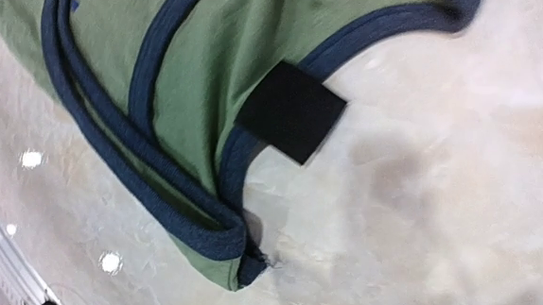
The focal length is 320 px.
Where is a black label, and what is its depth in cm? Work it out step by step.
Location: (289, 110)
Edges: (256, 88), (327, 135)
Apparent span = sqrt((327 - 256)**2 + (135 - 88)**2) = 85 px
Actual span ~ 4.1 cm
Depth = focal length * actual span / apparent span = 320 * 4.1 / 85 = 15.4 cm
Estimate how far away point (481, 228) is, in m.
0.14
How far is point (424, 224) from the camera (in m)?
0.15
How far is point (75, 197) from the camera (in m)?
0.23
